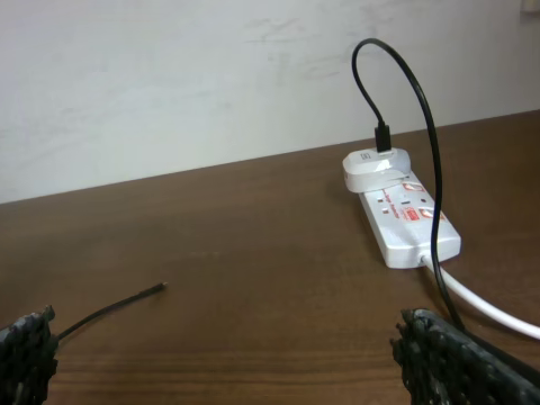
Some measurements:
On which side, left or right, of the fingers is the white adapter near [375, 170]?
right
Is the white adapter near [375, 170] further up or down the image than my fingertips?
up
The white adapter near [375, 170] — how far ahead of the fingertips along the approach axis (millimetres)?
302
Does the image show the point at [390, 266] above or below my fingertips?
above
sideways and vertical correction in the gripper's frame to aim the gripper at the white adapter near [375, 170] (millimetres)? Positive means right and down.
156, 62
